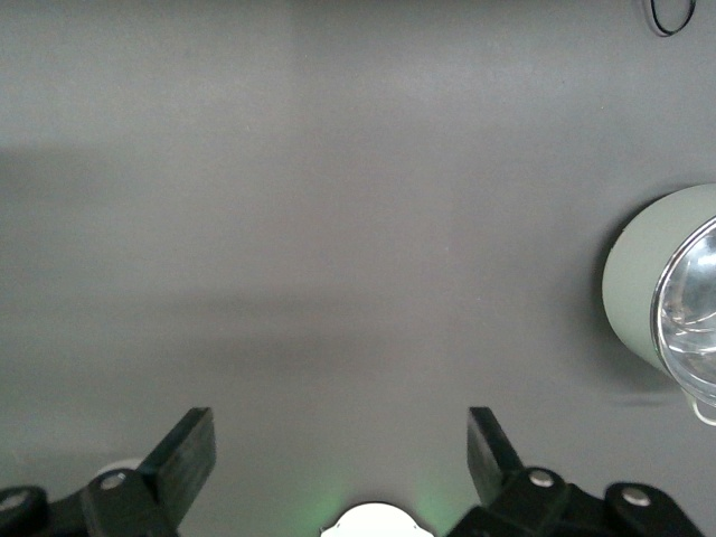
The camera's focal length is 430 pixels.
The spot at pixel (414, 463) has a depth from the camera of 67.8cm.
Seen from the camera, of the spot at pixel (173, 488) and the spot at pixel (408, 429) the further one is the spot at pixel (408, 429).
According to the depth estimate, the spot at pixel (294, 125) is 56.2cm from the camera.
